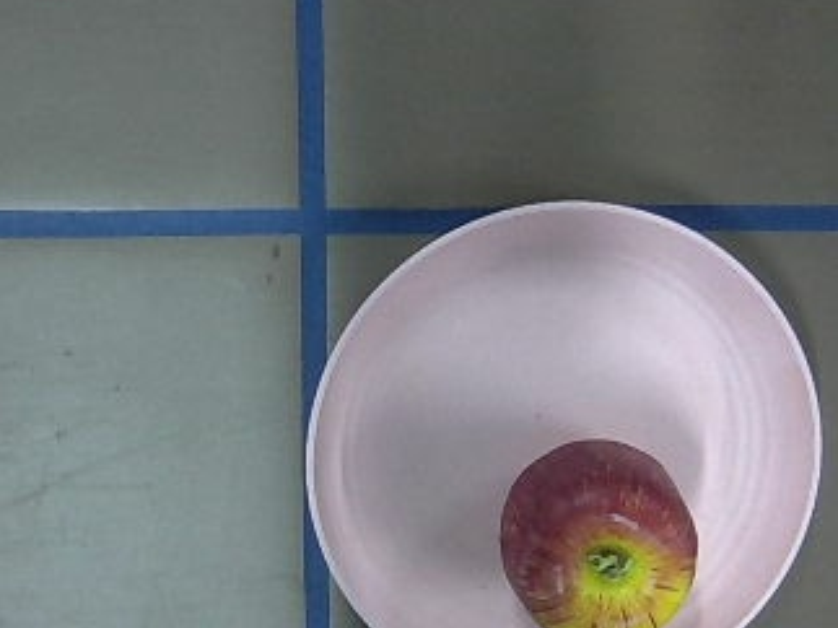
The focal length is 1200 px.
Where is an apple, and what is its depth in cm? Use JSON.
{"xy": [600, 543], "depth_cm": 42.3}
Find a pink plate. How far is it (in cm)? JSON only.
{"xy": [540, 328], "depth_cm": 47.6}
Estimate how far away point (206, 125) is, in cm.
45.9
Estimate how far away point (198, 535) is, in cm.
49.0
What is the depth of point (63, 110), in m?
0.455
